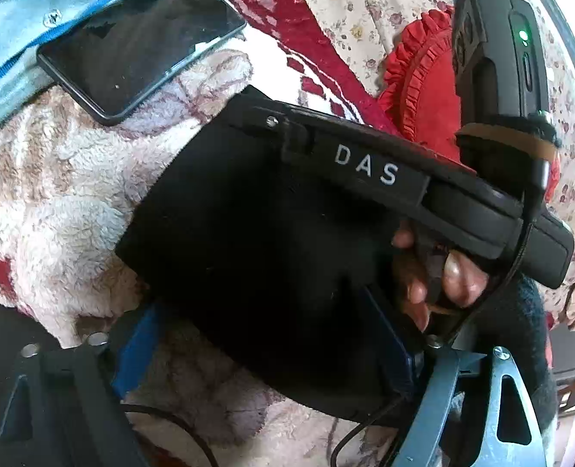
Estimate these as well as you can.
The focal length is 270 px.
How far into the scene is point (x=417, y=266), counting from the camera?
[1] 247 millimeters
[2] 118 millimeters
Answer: 2
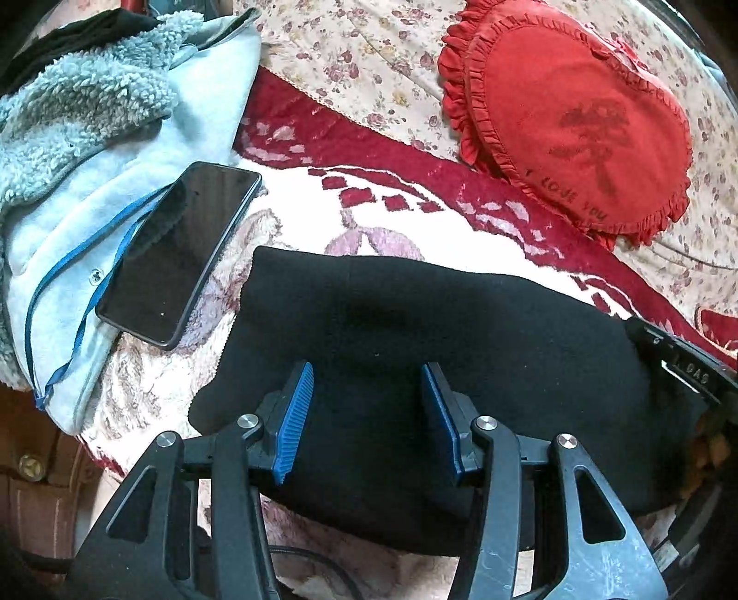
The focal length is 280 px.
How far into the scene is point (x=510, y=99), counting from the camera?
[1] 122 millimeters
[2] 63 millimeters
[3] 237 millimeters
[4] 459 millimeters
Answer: 3
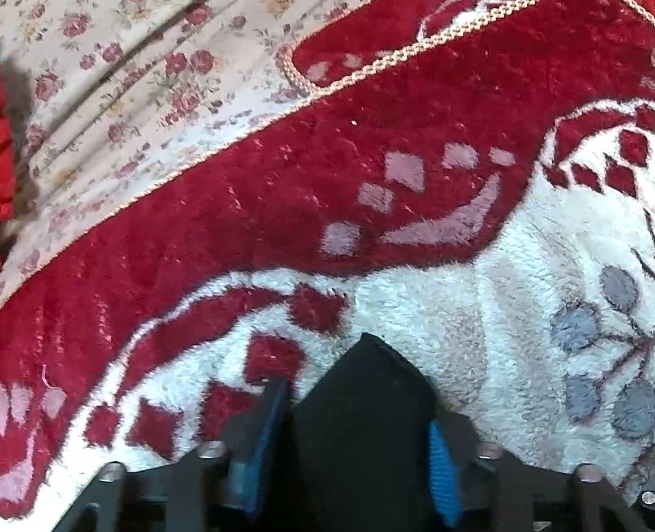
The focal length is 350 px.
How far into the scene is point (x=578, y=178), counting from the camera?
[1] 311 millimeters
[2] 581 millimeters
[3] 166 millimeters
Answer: 3
